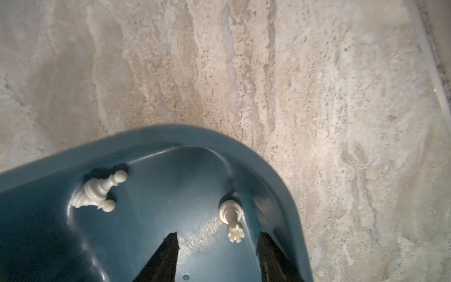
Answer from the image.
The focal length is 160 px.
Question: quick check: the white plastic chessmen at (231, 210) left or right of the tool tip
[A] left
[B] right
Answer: B

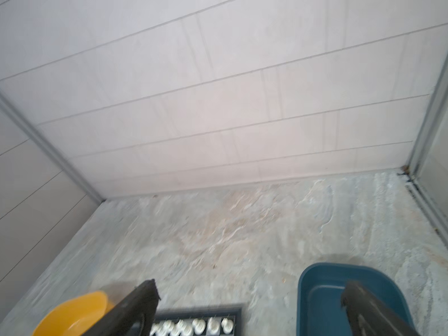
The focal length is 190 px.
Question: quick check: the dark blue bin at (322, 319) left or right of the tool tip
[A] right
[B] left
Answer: A

